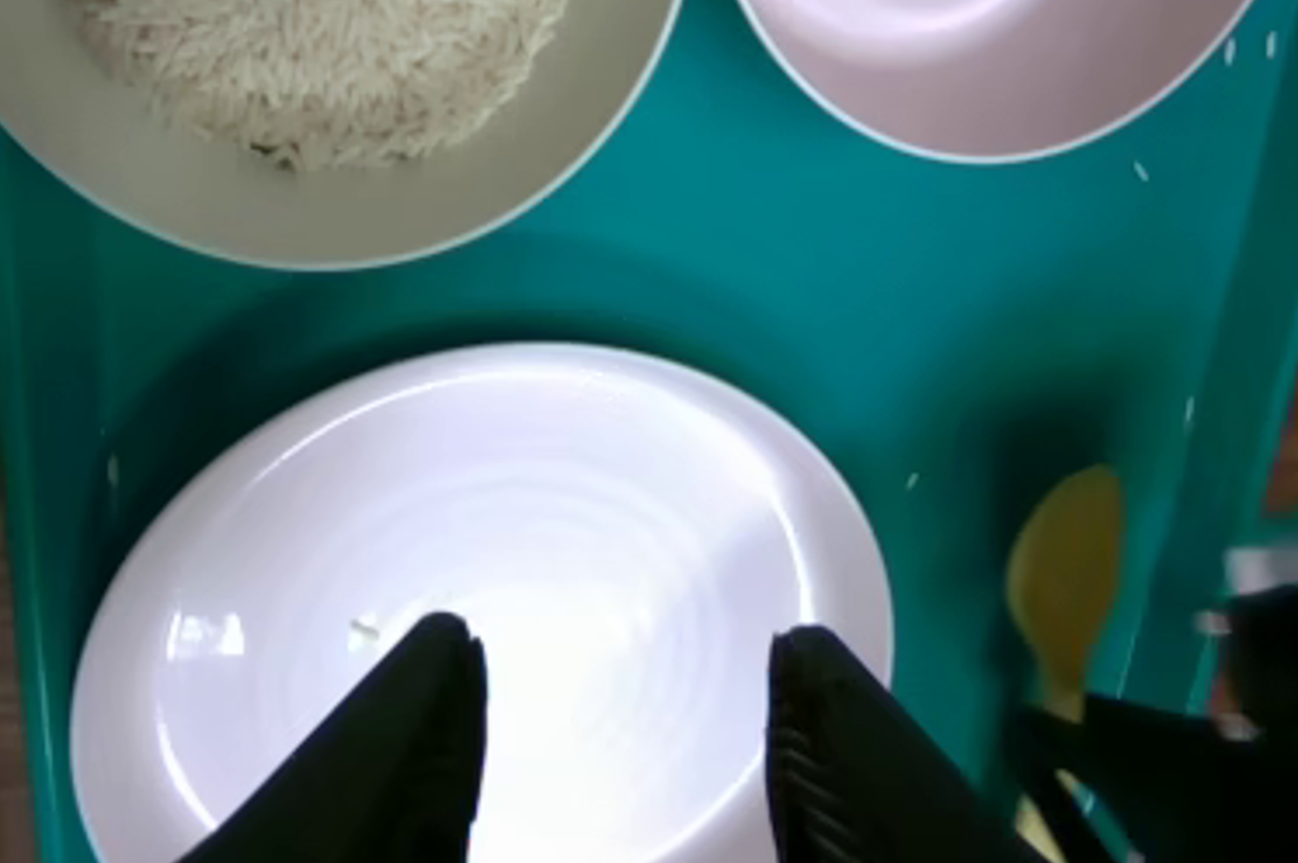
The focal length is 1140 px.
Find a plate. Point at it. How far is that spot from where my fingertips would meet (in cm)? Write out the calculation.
Where the fingertips would meet: pixel (617, 671), depth ~ 9.5 cm
Plate: pixel (562, 492), depth ~ 26.0 cm
Forward = object depth - fingertip depth = 26.0 - 9.5 = 16.5 cm
Right of the fingertips ~ -1.4 cm
Down from the fingertips ~ 1.7 cm
Distance = sqrt(forward**2 + right**2 + down**2) = sqrt(16.5**2 + (-1.4)**2 + 1.7**2) = 16.6 cm
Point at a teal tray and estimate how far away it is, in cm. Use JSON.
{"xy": [1017, 321], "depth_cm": 28.0}
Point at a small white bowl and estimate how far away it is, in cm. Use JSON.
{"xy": [986, 8], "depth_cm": 24.5}
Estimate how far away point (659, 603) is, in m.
0.277
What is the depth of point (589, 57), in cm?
20.2
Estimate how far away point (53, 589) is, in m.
0.231
